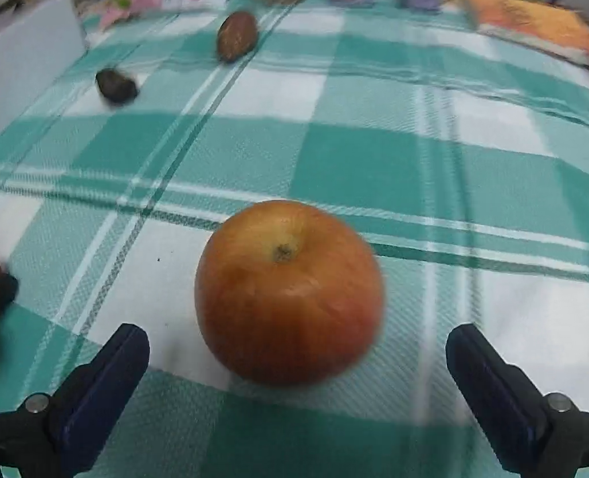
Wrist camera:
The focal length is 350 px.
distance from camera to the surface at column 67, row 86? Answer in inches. 12.6 inches
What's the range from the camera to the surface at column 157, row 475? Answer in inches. 4.3 inches
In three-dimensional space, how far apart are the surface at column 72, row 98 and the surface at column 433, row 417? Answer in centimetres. 40.2 centimetres
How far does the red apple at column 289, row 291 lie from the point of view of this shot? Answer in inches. 3.8 inches
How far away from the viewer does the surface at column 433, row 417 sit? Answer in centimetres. 11.9 centimetres
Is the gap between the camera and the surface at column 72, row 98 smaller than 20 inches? yes
